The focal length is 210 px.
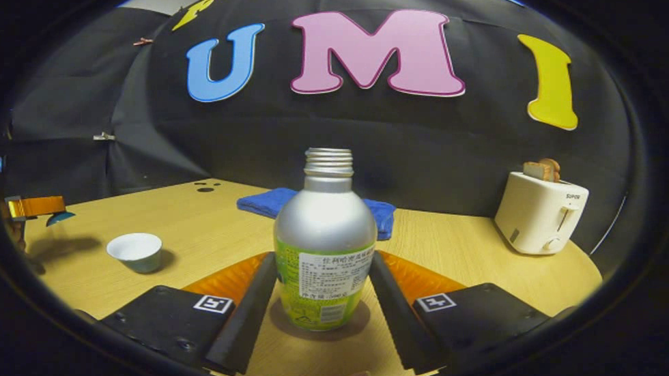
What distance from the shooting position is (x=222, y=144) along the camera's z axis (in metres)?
0.563

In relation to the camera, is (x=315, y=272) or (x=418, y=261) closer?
(x=315, y=272)

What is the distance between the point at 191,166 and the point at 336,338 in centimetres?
71.3

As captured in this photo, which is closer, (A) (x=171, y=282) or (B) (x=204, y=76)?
(A) (x=171, y=282)

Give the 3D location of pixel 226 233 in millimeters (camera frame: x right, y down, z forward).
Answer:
(-177, 87, 301)

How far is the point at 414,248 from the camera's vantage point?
0.284m

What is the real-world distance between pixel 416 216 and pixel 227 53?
718 mm

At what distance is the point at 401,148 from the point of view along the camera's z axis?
410mm

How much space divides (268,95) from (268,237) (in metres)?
0.387

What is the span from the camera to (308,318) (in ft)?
0.395

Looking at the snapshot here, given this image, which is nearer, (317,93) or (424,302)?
(424,302)

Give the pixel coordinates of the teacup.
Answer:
[135, 250]

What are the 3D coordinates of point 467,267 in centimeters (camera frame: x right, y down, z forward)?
(18.9, 12.5, 21.6)

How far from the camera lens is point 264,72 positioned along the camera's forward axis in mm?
423

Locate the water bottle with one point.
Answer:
(325, 247)

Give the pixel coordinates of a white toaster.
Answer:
[541, 213]

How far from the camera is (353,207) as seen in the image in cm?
11.7

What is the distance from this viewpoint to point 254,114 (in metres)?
0.487

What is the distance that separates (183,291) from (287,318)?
11.9 cm

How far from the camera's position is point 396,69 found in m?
0.338
